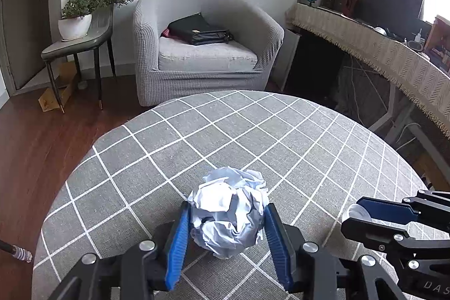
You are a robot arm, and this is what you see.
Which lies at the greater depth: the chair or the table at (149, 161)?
The chair is deeper.

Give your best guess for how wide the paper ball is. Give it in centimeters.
I'd say 4.1 cm.

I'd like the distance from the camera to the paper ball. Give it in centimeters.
I'd estimate 11.0 cm.

